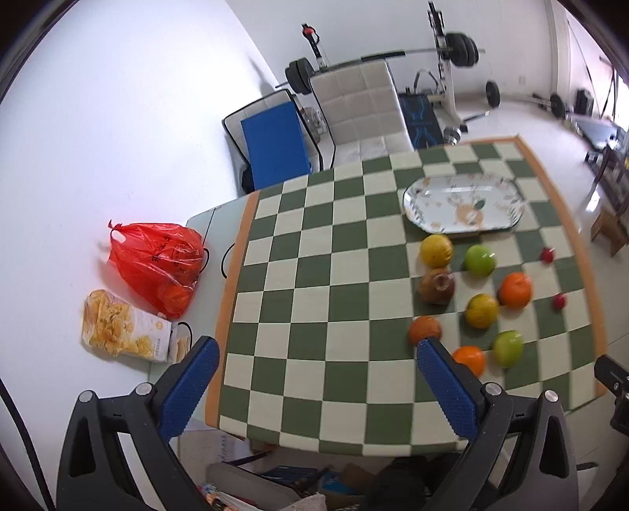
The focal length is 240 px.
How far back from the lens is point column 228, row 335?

528 mm

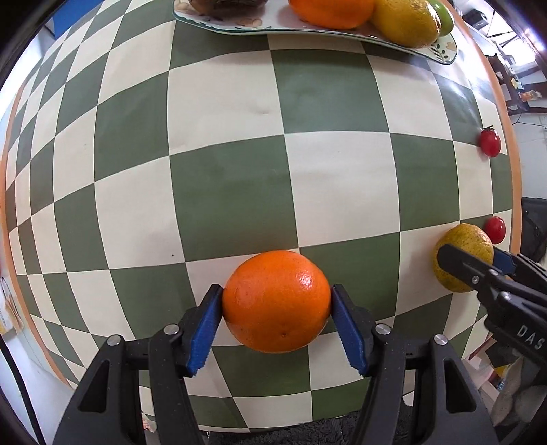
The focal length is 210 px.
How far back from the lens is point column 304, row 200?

129 mm

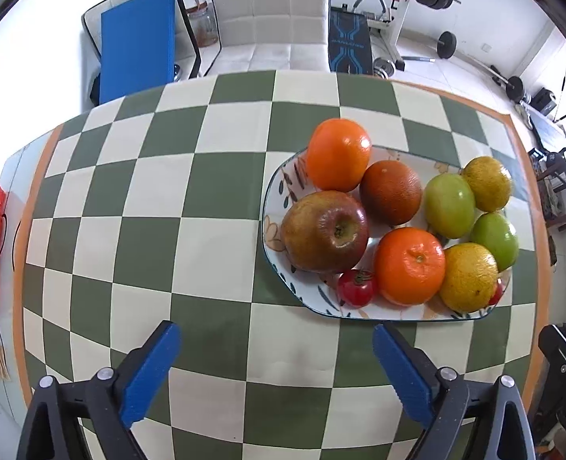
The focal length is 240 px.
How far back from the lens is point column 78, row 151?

260 mm

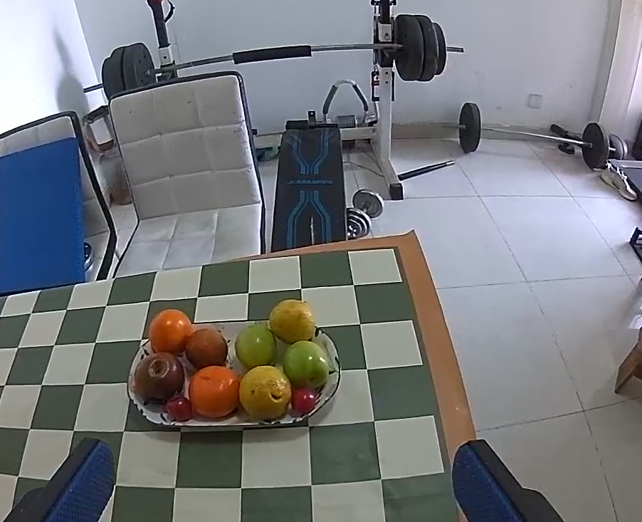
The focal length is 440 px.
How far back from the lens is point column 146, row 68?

1717 mm

